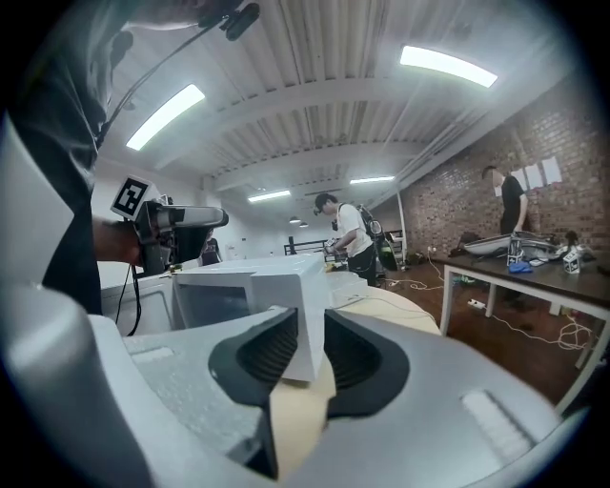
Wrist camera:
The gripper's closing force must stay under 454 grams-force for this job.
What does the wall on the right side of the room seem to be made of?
The wall seems to be made of brick.
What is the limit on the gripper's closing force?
454 grams-force
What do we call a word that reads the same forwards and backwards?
It is called a palindrome.
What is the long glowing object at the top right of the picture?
It is a ceiling light.
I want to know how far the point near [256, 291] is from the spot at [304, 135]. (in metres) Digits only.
2.78
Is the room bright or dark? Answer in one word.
Bright
